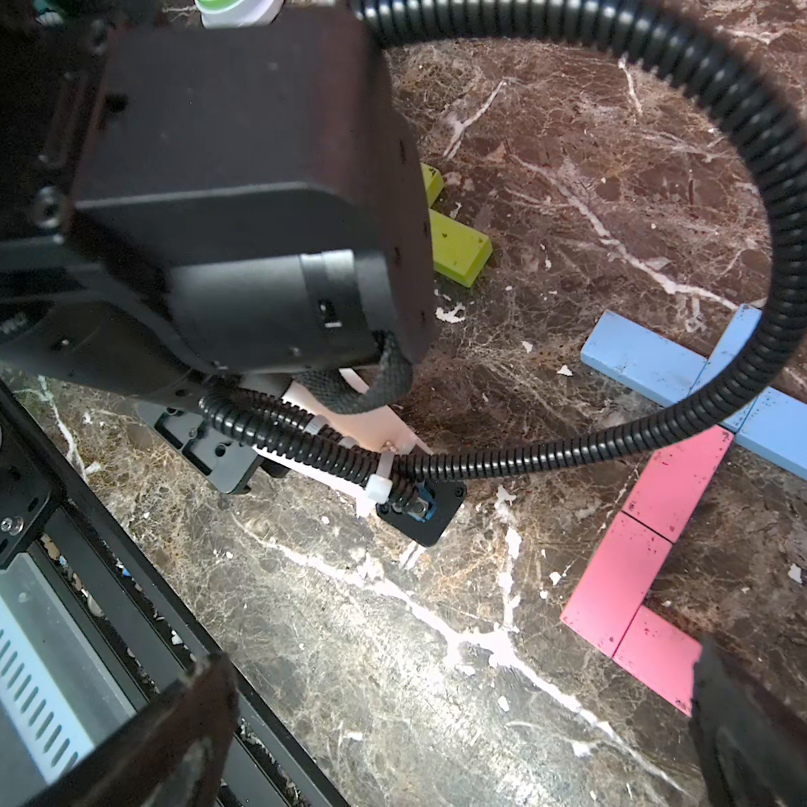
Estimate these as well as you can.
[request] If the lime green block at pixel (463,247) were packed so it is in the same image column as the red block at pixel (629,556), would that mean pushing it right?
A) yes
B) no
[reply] A)
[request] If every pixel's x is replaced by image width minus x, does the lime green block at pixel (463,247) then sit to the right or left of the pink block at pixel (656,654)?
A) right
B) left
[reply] A)
